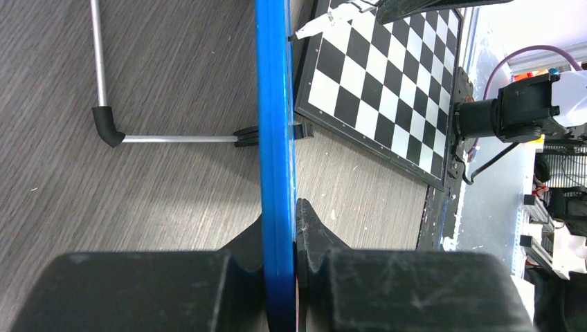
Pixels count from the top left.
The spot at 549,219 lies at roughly 89 centimeters from the camera.
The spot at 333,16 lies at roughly 17 centimeters from the camera.
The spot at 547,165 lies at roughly 338 centimeters from the camera.
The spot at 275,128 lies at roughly 7 centimeters from the camera.
